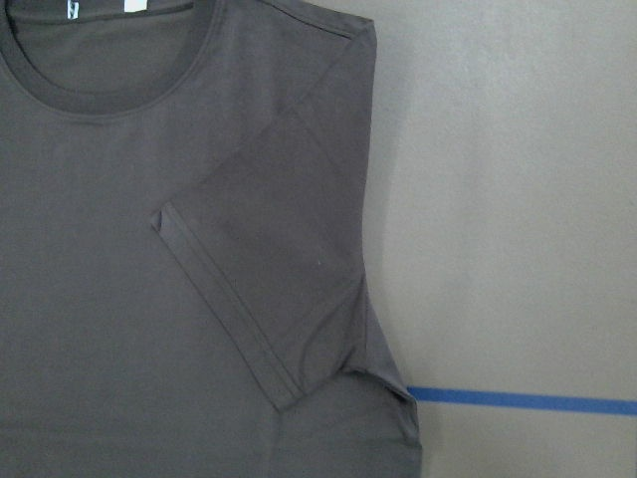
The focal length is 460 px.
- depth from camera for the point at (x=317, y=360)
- approx. 32.6 cm
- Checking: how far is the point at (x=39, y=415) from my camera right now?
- approx. 36.0 cm
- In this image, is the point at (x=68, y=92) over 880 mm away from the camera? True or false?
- false
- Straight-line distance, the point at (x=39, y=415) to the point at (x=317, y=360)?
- approx. 22.7 cm
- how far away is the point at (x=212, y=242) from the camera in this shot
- approx. 34.3 cm
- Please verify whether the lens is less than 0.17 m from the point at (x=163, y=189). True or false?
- false
